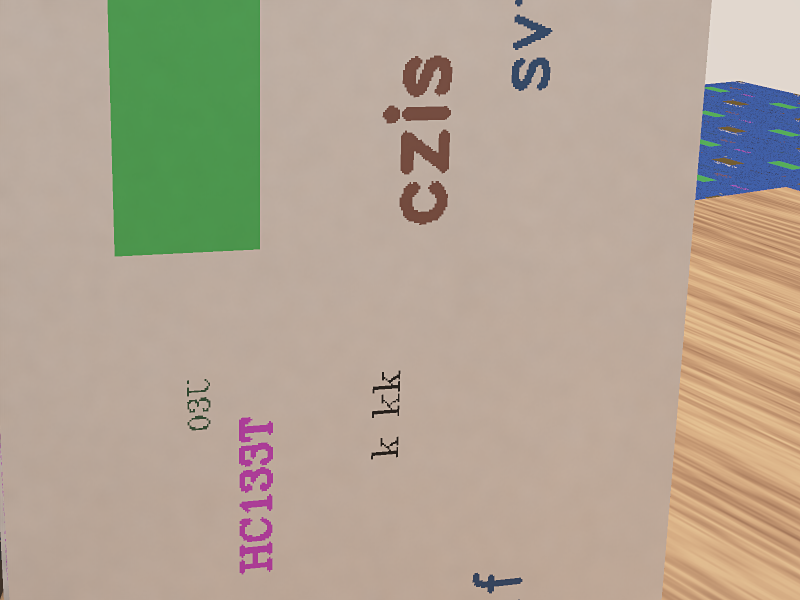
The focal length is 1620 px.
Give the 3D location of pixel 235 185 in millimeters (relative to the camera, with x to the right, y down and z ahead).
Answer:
(-32, -22, 315)

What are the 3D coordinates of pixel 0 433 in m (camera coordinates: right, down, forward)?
(-0.079, 0.026, 0.319)

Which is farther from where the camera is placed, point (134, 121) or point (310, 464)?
point (310, 464)

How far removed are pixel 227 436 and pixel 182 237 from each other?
43 millimetres

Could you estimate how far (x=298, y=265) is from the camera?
323mm

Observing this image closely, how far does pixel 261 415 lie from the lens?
0.331 meters

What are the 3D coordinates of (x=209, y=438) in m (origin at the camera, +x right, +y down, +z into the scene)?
(-0.039, 0.028, 0.329)

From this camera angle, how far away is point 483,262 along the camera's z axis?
0.334m

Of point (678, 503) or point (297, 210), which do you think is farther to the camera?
point (678, 503)

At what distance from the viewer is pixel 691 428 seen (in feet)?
1.934

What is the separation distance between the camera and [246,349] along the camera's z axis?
325 mm

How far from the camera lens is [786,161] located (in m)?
4.829

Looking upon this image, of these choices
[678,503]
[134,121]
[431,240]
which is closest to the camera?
[134,121]

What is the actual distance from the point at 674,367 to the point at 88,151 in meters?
0.135

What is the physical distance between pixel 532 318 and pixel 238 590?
0.084m

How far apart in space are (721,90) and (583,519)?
577.4cm

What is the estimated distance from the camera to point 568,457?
35.3 centimetres

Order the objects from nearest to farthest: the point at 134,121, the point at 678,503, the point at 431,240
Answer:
1. the point at 134,121
2. the point at 431,240
3. the point at 678,503

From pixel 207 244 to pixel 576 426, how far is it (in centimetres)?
9.2

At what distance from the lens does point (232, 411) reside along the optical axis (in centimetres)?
32.9

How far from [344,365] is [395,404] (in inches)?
0.58

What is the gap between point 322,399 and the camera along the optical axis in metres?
0.333
